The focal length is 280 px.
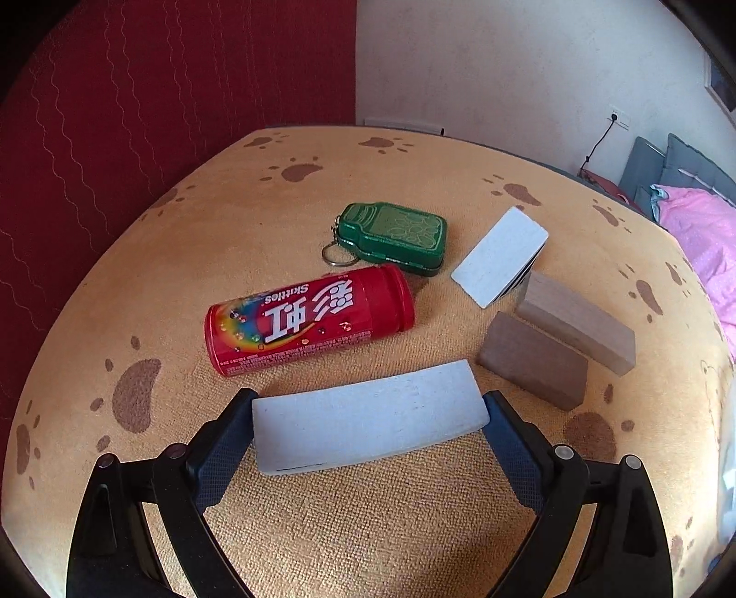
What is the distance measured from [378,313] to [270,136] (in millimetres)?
355

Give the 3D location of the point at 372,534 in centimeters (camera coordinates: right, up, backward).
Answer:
(0.1, -8.3, -8.3)

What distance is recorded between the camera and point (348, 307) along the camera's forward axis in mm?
114

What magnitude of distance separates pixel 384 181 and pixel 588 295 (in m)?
0.192

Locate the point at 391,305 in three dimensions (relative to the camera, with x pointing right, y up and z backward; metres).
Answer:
(0.009, 0.003, -0.118)

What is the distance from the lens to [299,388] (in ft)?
0.391

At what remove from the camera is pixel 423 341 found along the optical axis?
0.135m

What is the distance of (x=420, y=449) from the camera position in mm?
104

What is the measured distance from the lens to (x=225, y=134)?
0.339 metres

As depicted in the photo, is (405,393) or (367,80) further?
(367,80)

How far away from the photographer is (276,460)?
0.088m

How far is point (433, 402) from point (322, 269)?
99 millimetres

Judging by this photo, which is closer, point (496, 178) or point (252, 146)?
point (496, 178)

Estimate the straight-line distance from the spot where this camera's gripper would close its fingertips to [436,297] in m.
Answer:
0.061

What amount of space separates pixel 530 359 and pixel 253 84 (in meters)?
0.578

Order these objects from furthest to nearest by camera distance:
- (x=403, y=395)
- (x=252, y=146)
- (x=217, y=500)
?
1. (x=252, y=146)
2. (x=403, y=395)
3. (x=217, y=500)

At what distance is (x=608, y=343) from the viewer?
0.392 feet

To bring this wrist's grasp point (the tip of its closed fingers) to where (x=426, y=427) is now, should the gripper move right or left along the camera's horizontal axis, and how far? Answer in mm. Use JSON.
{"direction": "right", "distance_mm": 21}

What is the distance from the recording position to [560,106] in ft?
2.824

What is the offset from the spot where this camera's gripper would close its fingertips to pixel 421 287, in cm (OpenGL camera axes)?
(3.0, 4.9, -2.6)

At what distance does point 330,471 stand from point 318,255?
0.123m

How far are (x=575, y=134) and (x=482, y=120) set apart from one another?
1.696ft

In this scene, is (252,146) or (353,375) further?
(252,146)

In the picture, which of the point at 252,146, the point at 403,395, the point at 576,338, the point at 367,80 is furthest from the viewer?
the point at 367,80

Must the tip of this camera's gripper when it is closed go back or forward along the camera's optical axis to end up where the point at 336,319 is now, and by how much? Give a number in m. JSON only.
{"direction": "back", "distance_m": 0.018}

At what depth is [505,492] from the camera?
9.1cm

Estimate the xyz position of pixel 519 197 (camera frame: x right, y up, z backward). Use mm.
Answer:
(147, 113, -232)
